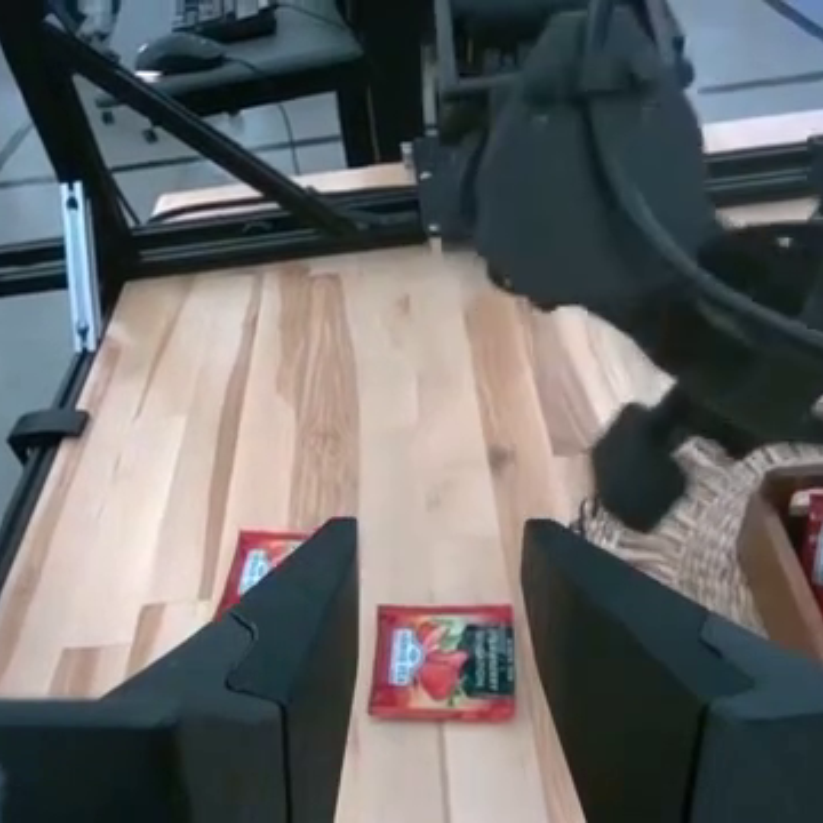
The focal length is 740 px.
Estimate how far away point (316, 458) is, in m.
0.52
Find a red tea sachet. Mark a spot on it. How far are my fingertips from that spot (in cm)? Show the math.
Where the fingertips would meet: at (441, 542), depth: about 10.9 cm
Red tea sachet: at (446, 643), depth: about 40.1 cm
Forward = object depth - fingertip depth = 40.1 - 10.9 = 29.2 cm
Right of the fingertips: about 3.1 cm
Down from the fingertips: about 10.5 cm
Total distance = sqrt(forward^2 + right^2 + down^2) = sqrt(29.2^2 + 3.1^2 + 10.5^2) = 31.2 cm
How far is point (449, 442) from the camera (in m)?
0.52
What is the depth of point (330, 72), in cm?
98.8
